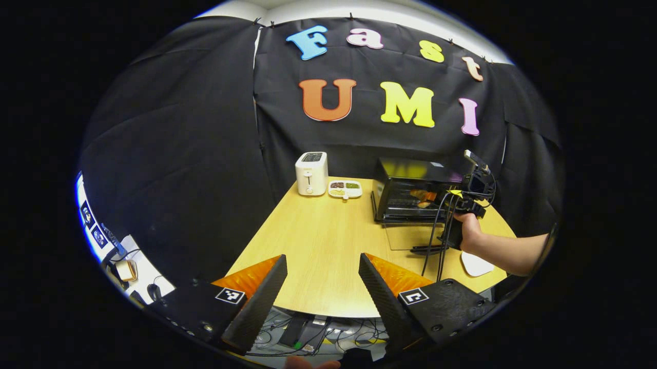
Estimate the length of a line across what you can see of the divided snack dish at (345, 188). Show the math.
Actual span: about 15.1 cm
Opposite edges: (328, 190), (362, 190)
Span in the image = 362 - 328 = 34 px
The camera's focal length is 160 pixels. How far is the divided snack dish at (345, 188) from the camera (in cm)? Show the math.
Depth = focal length * actual span / span in the image = 160 * 15.1 / 34 = 71.1 cm
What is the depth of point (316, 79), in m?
0.681
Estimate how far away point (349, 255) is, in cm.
40.7
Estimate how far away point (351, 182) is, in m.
0.780
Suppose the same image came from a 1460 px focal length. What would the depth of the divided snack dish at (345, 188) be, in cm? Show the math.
Depth = focal length * actual span / span in the image = 1460 * 15.1 / 34 = 648.4 cm
